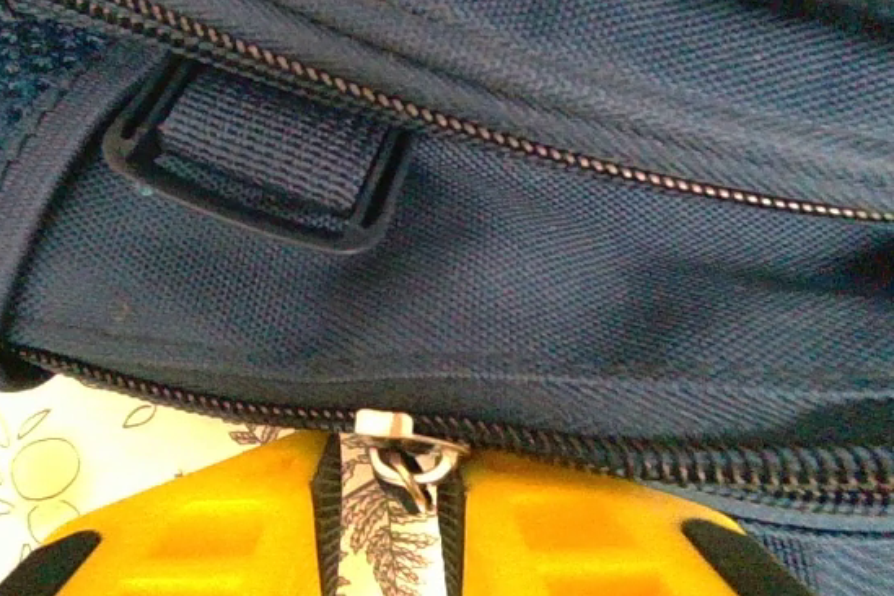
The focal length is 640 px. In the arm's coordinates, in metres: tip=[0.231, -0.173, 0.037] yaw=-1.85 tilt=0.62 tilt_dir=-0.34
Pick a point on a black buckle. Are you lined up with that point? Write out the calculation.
Black buckle: at (132, 147)
Going straight down, the gripper lands at: (390, 457)
Gap right in the picture ≈ -0.029 m
Gap up in the picture ≈ 0.040 m
Picture right, in the arm's axes = (cos(yaw), sin(yaw)) = (cos(-1.85), sin(-1.85)) = (-0.276, -0.961)
Picture up, in the arm's axes = (-sin(yaw), cos(yaw)) = (0.961, -0.276)
Move = gap right · picture right + gap up · picture up = -0.029 · (-0.276, -0.961) + 0.040 · (0.961, -0.276) = (0.046, 0.017) m
Goal = tip + move = (0.231, -0.173) + (0.046, 0.017) = (0.277, -0.156) m
Length of the move = √(0.046² + 0.017²) = 0.049 m
Lined up (within 0.02 m)? 0.049 ≥ 0.02, so no
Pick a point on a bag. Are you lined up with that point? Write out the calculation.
Bag: at (482, 135)
Going straight down, the gripper lands at: (390, 457)
Gap right in the picture ≈ 0.011 m
Gap up in the picture ≈ 0.039 m
Picture right, in the arm's axes = (cos(yaw), sin(yaw)) = (cos(-1.85), sin(-1.85)) = (-0.276, -0.961)
Picture up, in the arm's axes = (-sin(yaw), cos(yaw)) = (0.961, -0.276)
Move = gap right · picture right + gap up · picture up = 0.011 · (-0.276, -0.961) + 0.039 · (0.961, -0.276) = (0.034, -0.021) m
Goal = tip + move = (0.231, -0.173) + (0.034, -0.021) = (0.265, -0.194) m
Length of the move = √(0.034² + (-0.021)²) = 0.040 m
Lined up (within 0.02 m)? 0.040 ≥ 0.02, so no
